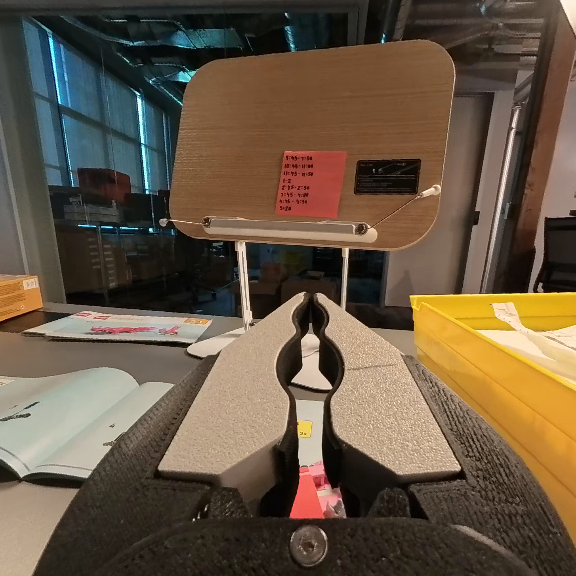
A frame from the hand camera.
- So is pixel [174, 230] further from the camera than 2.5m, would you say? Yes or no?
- Yes.
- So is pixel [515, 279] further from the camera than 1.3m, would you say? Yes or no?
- Yes.
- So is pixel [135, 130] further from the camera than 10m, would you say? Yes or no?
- No.
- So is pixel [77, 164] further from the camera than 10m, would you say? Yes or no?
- No.
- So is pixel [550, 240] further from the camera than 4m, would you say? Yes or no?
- No.
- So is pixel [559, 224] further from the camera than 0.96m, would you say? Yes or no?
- Yes.
